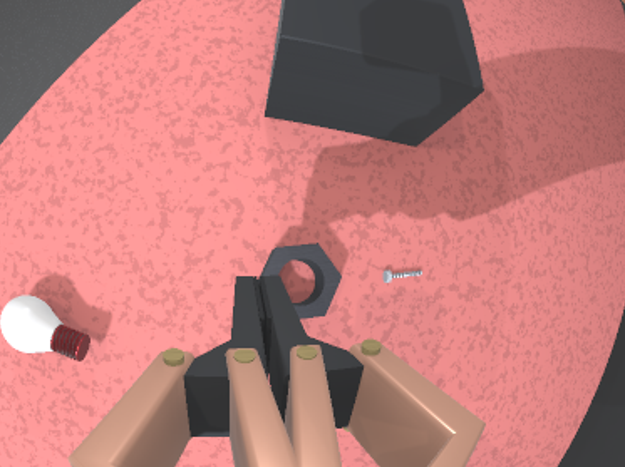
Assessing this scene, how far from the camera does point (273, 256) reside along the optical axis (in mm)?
179

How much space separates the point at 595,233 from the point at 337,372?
13.30 inches

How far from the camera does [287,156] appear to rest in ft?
0.686

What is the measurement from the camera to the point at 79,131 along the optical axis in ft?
0.592

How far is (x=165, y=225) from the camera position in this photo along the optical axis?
0.187m

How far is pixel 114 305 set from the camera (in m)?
0.175

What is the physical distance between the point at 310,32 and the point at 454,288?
0.180 meters

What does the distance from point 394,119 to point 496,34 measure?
20.1 centimetres

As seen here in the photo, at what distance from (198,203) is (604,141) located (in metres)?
0.422

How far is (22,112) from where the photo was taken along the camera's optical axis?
919 millimetres

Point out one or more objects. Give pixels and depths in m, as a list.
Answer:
- box [369, 22]: 0.144 m
- bolt [399, 275]: 0.211 m
- bulb [41, 328]: 0.138 m
- nut [322, 278]: 0.187 m

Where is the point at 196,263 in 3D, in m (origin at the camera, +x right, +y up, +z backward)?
(-0.064, -0.018, -0.189)

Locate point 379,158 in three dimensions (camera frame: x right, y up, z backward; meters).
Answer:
(0.045, 0.047, -0.223)

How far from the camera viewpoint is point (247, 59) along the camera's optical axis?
21.3cm

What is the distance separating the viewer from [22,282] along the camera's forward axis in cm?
16.1
